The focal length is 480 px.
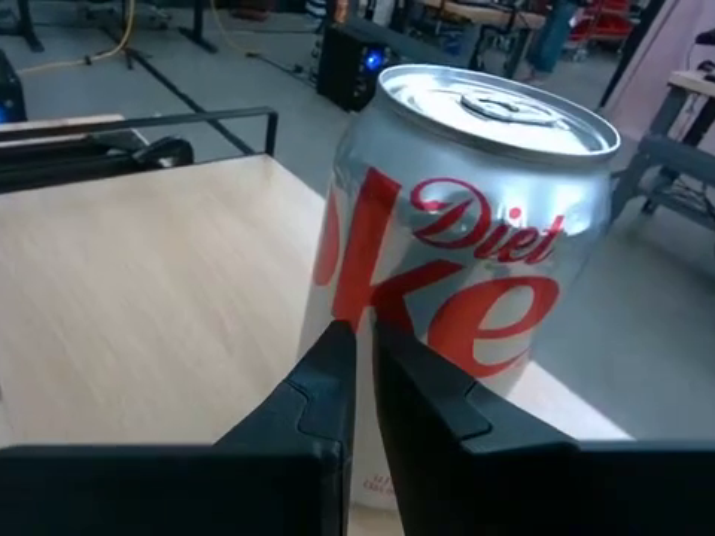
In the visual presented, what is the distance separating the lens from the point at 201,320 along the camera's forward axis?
0.209 m

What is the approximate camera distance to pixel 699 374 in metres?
1.832

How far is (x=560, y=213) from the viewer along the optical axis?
0.100 meters

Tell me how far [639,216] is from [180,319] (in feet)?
10.551

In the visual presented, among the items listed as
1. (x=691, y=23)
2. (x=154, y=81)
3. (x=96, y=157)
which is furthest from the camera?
(x=691, y=23)

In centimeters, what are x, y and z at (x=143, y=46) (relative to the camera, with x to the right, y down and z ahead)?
(-174.2, -180.3, 382.9)

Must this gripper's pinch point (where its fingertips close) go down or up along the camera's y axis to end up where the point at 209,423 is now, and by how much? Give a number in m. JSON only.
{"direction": "down", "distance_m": 0.037}

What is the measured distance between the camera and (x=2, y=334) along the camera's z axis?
7.11 inches

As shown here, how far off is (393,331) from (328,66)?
3608mm

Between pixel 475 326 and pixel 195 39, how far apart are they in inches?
182.32

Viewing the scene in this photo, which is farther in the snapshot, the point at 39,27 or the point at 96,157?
the point at 39,27

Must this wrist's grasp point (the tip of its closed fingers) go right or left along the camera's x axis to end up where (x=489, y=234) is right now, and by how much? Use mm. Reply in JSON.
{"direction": "right", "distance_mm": 22}

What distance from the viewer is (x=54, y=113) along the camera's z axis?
8.336 ft

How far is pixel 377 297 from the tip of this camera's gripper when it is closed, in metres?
0.012

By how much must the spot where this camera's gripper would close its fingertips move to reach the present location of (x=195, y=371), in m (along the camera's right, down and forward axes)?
(-0.068, 0.022, 0.076)

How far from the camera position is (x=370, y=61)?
128.65 inches

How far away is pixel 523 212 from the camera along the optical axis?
3.83 inches

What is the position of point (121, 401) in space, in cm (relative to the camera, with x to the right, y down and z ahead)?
(-8.5, 4.8, 16.9)

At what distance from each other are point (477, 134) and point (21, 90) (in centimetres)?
202.4

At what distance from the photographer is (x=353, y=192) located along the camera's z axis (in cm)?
10.8

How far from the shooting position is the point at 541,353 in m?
1.767

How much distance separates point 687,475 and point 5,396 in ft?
0.636

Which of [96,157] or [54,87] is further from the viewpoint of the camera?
[54,87]

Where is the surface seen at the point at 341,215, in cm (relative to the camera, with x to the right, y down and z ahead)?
(-0.4, -1.2, 11.3)

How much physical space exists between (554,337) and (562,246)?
1901 mm

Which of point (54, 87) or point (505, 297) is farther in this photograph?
point (54, 87)

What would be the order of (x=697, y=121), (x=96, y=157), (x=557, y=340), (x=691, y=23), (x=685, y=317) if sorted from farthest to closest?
(x=691, y=23) → (x=697, y=121) → (x=685, y=317) → (x=557, y=340) → (x=96, y=157)
